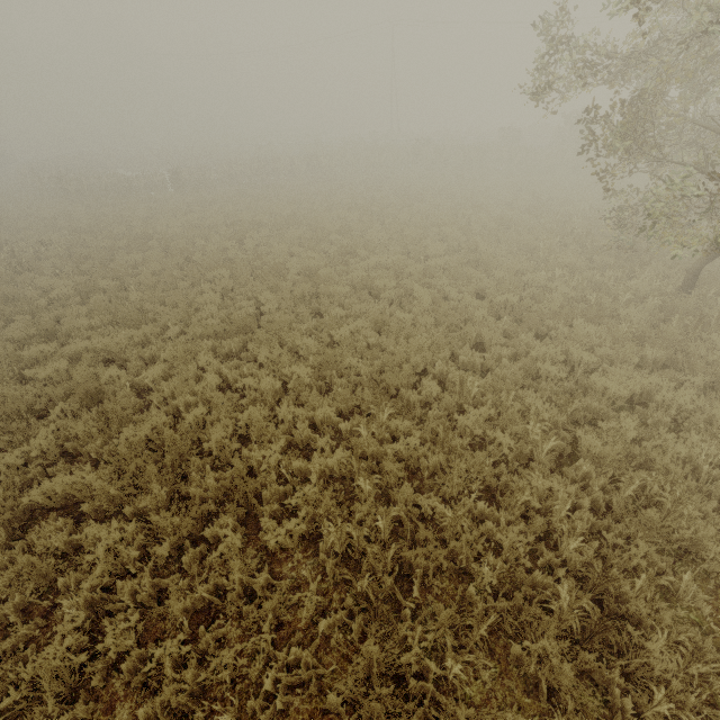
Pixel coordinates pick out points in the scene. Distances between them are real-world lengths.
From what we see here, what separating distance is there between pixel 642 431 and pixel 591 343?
2.59 meters

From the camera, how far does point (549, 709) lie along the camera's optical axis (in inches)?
140

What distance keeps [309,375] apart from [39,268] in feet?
42.9

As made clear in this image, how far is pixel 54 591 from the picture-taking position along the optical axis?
464cm

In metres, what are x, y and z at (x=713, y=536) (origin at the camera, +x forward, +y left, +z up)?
(4.41, -4.34, -2.16)

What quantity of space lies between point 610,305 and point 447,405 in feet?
18.5

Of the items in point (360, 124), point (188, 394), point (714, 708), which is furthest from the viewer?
point (360, 124)

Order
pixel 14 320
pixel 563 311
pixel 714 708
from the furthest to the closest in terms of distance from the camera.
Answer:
pixel 14 320 > pixel 563 311 > pixel 714 708

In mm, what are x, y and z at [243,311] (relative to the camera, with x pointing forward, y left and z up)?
(10070, 3257, 1369)

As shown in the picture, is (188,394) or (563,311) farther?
(563,311)

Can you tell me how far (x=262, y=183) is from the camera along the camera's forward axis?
25.5 m

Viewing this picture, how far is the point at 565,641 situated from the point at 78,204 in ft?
96.6

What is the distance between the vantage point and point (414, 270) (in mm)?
11156

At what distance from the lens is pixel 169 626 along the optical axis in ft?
13.4

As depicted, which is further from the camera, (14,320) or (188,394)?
(14,320)

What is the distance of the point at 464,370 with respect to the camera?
790 cm

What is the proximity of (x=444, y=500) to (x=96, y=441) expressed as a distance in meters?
6.12

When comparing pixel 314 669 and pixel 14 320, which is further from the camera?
pixel 14 320

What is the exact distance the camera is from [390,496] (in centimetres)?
553

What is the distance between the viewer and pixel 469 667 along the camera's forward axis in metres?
3.60

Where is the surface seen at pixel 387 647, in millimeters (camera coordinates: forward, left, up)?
(3467, -265, -2768)
